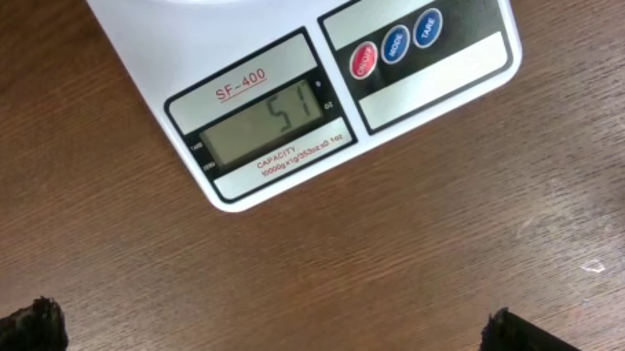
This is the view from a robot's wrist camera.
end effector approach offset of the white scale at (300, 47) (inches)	5
